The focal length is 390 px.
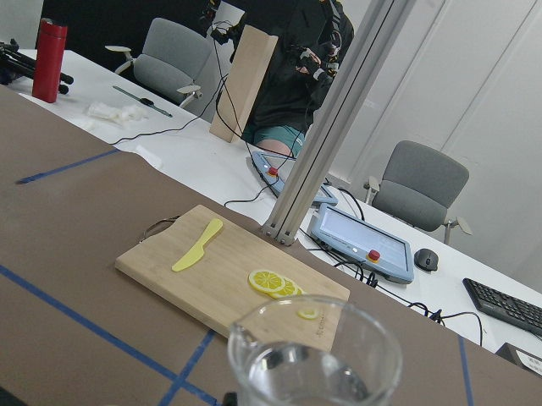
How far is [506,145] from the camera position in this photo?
235.6 cm

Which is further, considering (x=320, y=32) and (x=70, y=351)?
(x=320, y=32)

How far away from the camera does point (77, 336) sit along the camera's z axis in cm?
45.2

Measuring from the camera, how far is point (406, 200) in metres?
2.20

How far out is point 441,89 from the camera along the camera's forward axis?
2.34 meters

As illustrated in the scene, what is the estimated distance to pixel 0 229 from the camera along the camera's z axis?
0.54 m

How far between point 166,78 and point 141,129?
4.361 ft

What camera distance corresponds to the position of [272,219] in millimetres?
765

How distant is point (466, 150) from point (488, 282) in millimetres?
1389

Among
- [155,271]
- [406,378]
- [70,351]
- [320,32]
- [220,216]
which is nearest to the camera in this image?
[70,351]

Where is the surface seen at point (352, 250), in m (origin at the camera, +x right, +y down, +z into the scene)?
(0.214, 0.130, 1.038)

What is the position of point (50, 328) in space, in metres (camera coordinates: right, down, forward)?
(-0.254, 0.146, 0.447)

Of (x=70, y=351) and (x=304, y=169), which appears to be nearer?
(x=70, y=351)

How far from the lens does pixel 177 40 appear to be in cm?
243.0

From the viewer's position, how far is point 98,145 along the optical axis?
0.84 meters

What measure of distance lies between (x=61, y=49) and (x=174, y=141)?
396 mm

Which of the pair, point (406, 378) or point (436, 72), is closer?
point (406, 378)

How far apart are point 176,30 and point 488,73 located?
186.9 centimetres

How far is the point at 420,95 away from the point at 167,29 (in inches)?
63.41

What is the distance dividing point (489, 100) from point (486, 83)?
10.2cm

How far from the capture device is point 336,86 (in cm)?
64.9

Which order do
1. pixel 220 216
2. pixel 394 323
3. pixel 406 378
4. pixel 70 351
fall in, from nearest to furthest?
pixel 70 351, pixel 406 378, pixel 394 323, pixel 220 216

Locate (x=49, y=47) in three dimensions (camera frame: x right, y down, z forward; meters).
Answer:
(-0.605, -0.419, 1.061)
